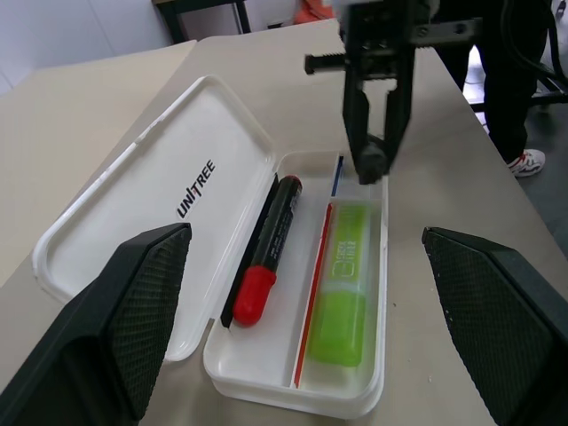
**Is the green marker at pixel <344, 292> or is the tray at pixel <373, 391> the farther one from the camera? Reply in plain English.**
Given the green marker at pixel <344, 292> and the tray at pixel <373, 391>, the farther one from the lens is the green marker.

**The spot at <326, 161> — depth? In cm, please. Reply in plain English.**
The spot at <326, 161> sits 30.8cm from the camera.

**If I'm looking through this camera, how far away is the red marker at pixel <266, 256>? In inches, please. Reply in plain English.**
The red marker at pixel <266, 256> has a depth from the camera of 8.7in.

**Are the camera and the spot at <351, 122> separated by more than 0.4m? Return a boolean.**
False

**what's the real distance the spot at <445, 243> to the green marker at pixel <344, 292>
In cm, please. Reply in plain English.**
The actual distance between the spot at <445, 243> and the green marker at pixel <344, 292> is close to 10.9cm.

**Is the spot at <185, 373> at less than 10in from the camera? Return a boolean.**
True

